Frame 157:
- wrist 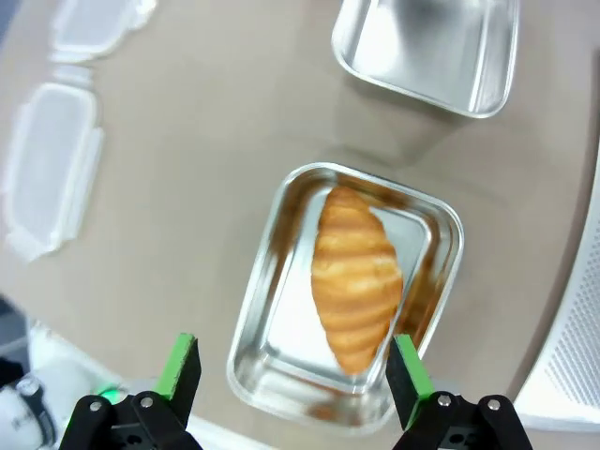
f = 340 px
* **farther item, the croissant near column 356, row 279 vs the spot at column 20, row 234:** The spot at column 20, row 234.
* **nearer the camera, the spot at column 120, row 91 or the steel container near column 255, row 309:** The steel container near column 255, row 309.
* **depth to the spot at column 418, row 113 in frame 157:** 25 cm.
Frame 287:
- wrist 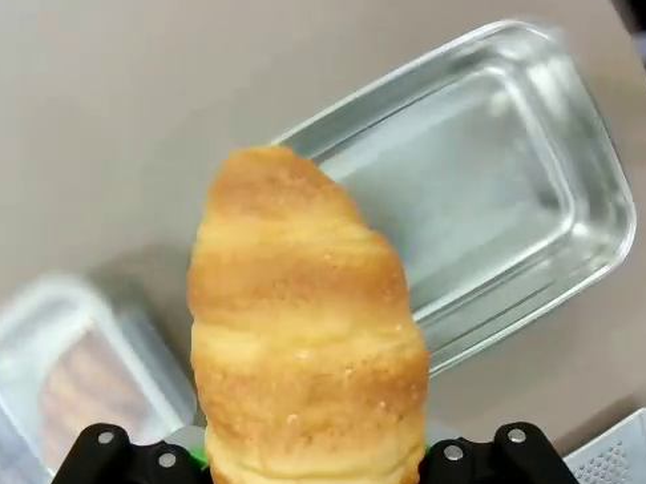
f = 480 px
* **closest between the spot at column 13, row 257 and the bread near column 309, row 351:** The bread near column 309, row 351.
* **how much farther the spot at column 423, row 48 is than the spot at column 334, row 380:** 16 cm.
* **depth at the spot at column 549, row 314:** 26 cm.
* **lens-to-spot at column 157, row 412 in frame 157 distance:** 8 cm.
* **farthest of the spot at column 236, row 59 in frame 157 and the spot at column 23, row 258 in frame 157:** The spot at column 23, row 258 in frame 157.
